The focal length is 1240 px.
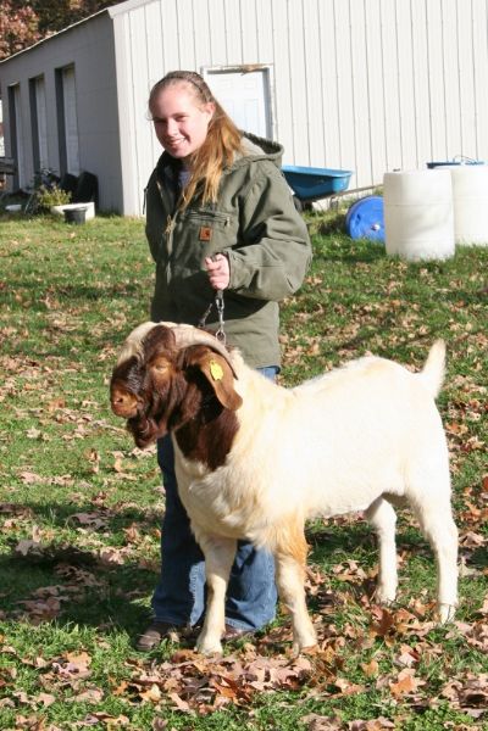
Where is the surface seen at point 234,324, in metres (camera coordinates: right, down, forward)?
(-0.04, -0.18, 5.34)

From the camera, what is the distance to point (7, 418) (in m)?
10.5

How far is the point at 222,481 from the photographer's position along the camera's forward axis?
5.05 meters

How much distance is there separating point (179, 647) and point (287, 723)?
0.93 metres

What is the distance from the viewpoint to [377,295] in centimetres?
1445

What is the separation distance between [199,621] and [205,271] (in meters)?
1.73

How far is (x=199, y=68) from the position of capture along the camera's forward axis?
24.0 metres

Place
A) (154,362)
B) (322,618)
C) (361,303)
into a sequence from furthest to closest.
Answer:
1. (361,303)
2. (322,618)
3. (154,362)

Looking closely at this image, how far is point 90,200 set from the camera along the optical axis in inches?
1024

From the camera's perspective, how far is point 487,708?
16.0ft

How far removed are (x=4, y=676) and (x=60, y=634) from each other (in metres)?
0.47

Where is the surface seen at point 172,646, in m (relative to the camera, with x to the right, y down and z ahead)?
(-0.32, 1.27, 5.58)

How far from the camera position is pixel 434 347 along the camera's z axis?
6.10m

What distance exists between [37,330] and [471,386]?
18.5 ft

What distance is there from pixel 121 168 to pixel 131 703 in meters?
19.8

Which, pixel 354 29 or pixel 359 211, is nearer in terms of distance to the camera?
pixel 359 211

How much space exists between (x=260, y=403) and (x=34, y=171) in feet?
92.1

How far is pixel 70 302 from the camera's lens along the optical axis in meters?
15.5

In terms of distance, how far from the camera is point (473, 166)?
1658 cm

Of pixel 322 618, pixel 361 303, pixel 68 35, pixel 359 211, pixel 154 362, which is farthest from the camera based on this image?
pixel 68 35

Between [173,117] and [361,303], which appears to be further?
[361,303]

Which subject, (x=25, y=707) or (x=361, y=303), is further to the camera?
(x=361, y=303)

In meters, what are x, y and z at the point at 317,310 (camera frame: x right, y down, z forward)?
(0.84, -0.63, 14.17)
